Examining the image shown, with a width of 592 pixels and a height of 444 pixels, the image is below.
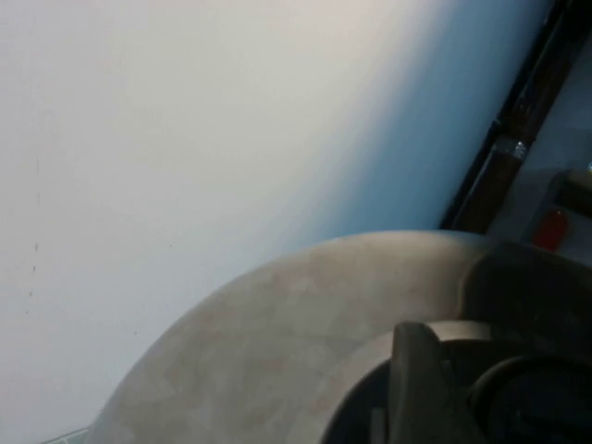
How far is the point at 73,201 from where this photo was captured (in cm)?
44.5

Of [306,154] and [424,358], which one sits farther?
[306,154]

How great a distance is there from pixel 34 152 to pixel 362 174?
463 millimetres

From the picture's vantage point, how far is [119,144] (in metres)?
0.45

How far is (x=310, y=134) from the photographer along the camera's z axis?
2.083 ft

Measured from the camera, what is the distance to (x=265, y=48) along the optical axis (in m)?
0.52

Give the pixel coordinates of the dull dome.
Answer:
[278, 343]

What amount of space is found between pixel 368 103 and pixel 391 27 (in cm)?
9.1

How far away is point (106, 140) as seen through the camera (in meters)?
0.44

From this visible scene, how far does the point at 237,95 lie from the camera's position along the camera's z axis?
1.695 ft

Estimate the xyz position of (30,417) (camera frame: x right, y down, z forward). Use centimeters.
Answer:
(-23.8, 17.1, 51.2)

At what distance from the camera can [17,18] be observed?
340 millimetres

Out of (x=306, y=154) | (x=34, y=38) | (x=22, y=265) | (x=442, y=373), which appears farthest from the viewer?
(x=306, y=154)

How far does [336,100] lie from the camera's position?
64.2 cm

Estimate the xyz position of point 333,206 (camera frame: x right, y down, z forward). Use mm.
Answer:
(55, -31, 752)

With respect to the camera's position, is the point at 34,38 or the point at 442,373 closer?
the point at 442,373

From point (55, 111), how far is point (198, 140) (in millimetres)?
138

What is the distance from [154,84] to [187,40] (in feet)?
0.14
